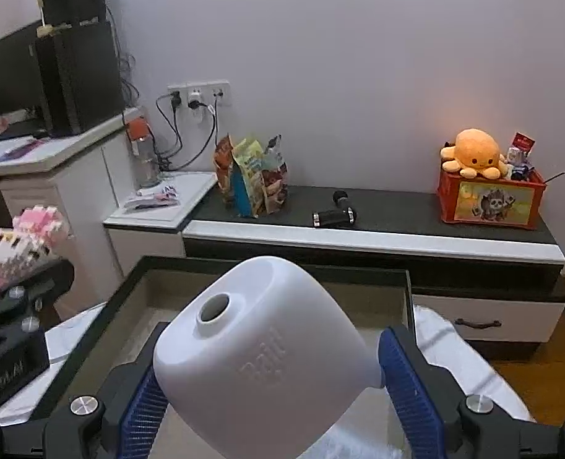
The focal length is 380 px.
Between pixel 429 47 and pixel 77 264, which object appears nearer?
pixel 429 47

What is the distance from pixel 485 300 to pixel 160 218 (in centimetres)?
103.3

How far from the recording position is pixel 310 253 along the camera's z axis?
42.51 inches

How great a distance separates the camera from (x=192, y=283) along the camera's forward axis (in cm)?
39.9

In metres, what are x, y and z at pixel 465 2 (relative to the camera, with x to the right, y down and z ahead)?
(0.568, -0.704, 0.932)

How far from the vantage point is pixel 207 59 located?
1.226 m

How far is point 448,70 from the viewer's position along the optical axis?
106.3 centimetres

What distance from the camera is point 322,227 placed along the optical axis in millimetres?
1125

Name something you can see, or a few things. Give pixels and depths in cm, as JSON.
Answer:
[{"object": "round table", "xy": [466, 368], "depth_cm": 30.2}]

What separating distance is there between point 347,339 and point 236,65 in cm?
127.9

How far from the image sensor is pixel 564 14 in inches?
32.83

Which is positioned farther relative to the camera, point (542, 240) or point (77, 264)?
point (77, 264)

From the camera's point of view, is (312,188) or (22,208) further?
(312,188)

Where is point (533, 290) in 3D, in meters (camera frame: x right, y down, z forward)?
(0.755, 0.180, 0.958)

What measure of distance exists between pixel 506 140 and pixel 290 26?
817 millimetres

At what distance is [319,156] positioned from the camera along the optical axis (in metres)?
1.320

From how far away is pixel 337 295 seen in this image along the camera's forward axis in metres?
0.371

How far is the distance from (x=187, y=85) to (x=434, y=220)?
0.968 m
